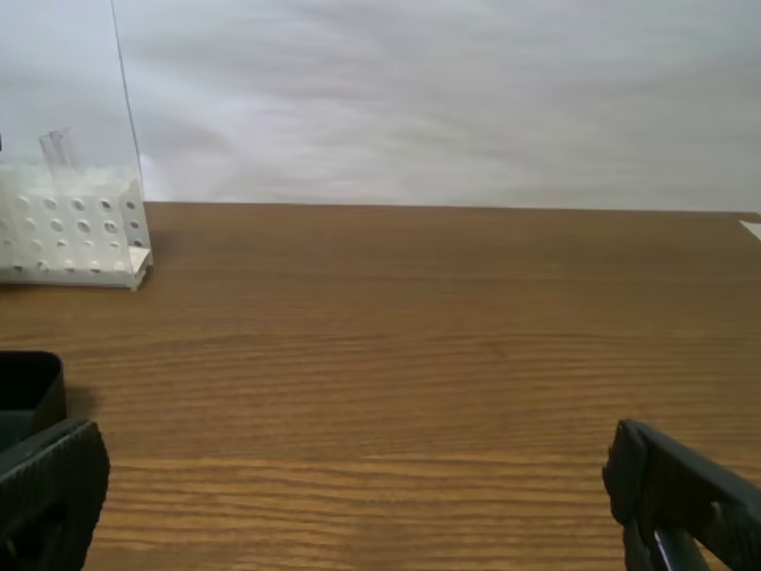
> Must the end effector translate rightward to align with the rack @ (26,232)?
no
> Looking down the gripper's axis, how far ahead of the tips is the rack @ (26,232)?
roughly 323 millimeters
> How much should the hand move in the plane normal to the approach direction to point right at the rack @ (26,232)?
left by 280 millimeters, down by 87 millimeters
